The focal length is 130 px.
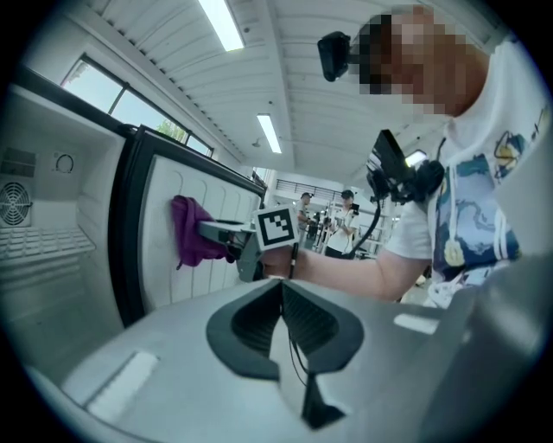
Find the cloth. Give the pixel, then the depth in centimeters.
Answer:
(192, 229), 21.7 centimeters

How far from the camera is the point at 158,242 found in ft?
0.585

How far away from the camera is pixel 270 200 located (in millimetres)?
4002

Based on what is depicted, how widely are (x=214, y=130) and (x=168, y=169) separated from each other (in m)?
3.326

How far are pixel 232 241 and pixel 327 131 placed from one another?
257.7 centimetres

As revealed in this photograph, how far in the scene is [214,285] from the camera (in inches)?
12.48

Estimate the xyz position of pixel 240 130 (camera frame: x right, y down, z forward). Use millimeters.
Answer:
(-844, -1947, 2536)

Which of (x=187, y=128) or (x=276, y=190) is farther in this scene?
(x=276, y=190)

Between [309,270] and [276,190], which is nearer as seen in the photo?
[309,270]

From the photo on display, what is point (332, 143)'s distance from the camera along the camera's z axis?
2306 millimetres

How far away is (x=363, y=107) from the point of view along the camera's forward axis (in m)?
1.242

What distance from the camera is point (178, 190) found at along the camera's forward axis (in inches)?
7.81

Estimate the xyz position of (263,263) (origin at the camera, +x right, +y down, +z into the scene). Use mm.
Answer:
(-26, 85, 230)

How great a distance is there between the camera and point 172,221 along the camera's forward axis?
200 mm

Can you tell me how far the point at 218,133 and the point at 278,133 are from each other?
4.941 ft

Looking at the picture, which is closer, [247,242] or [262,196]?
[247,242]

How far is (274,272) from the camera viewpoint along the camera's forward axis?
0.238m

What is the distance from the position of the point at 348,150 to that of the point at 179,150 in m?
3.054
